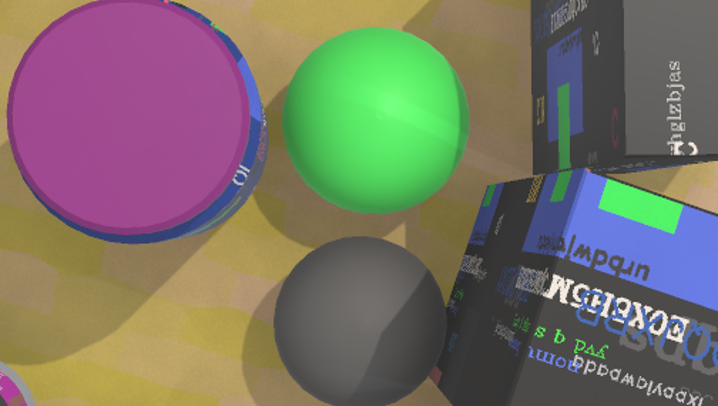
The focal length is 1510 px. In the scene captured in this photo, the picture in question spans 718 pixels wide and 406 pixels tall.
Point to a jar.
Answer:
(137, 121)

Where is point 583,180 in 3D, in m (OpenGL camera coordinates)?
(0.056, 0.006, -0.374)

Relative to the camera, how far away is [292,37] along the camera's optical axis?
570 mm

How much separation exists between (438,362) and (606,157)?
0.436 feet

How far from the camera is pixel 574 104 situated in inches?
19.00

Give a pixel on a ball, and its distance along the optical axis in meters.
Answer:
(359, 322), 0.508 meters

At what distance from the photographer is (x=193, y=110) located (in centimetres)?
43.3

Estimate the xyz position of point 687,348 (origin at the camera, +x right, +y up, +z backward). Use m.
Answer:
(0.082, -0.036, -0.374)

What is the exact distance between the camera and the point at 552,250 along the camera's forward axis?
1.254ft

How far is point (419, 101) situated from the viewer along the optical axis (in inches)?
19.98

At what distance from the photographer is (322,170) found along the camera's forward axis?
516mm

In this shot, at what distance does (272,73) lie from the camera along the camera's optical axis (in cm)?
56.9

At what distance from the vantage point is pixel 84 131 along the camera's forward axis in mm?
432
